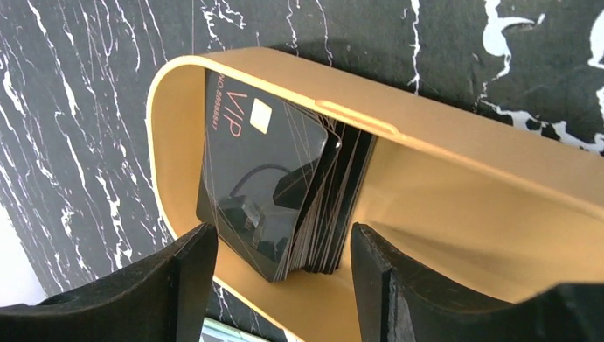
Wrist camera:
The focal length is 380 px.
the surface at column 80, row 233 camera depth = 0.40 m.
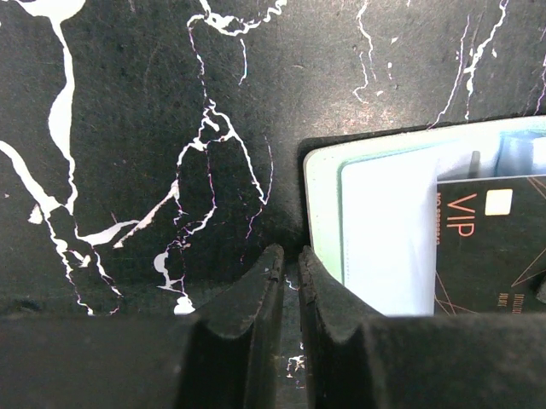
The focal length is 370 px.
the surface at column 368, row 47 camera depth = 0.12 m.
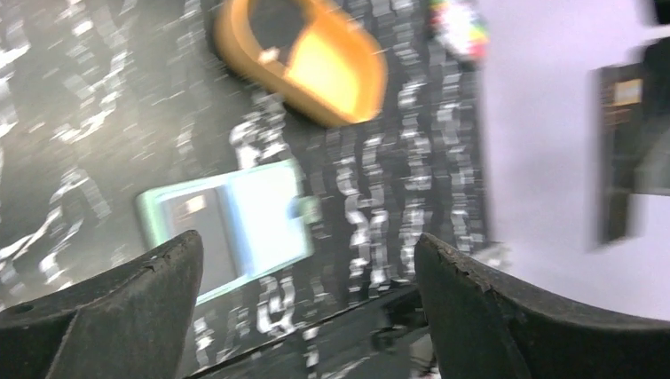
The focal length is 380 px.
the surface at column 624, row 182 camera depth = 0.20 m.
